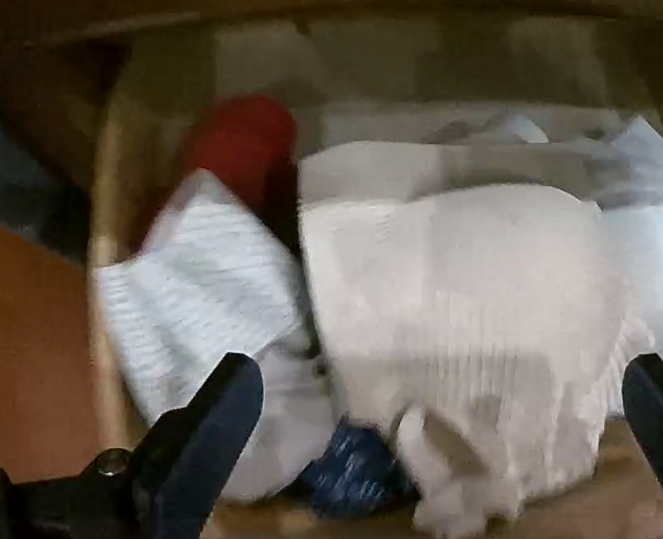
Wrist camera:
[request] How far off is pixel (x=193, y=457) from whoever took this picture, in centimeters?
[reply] 8.8 centimeters
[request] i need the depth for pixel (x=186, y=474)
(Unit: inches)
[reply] 3.3 inches
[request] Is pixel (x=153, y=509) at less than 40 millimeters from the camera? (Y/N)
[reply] N
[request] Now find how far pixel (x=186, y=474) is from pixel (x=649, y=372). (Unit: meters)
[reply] 0.095 meters
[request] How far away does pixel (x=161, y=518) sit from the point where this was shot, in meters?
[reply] 0.073 meters
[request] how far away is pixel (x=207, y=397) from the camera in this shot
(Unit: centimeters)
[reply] 10.2 centimeters
